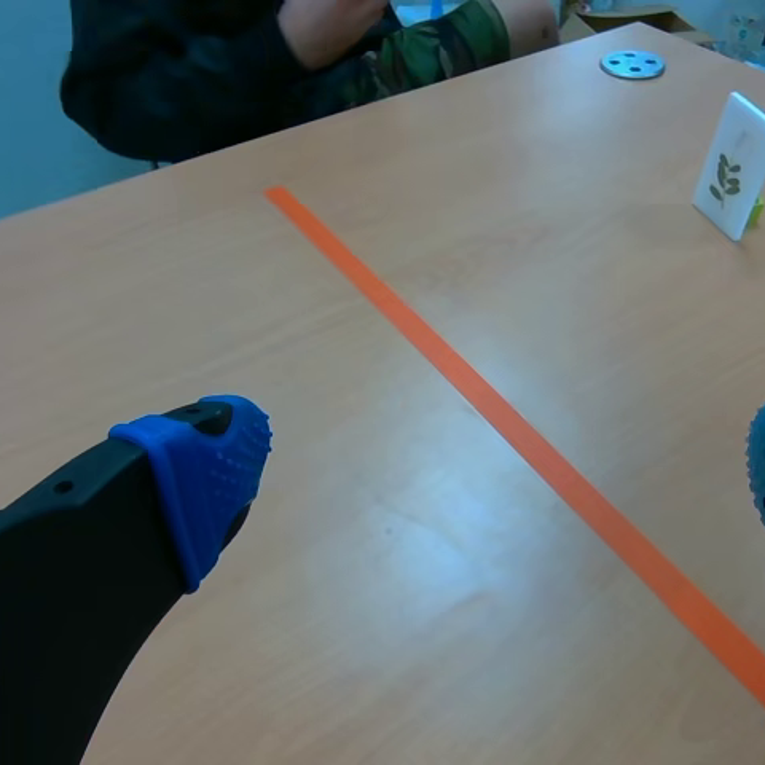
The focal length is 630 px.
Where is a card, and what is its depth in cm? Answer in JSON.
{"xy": [737, 164], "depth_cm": 49.7}
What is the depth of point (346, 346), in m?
0.42
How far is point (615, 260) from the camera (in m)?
0.48
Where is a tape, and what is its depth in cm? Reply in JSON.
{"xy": [482, 394], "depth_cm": 40.1}
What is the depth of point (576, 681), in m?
0.29
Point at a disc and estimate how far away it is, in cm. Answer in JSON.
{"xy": [630, 66], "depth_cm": 72.8}
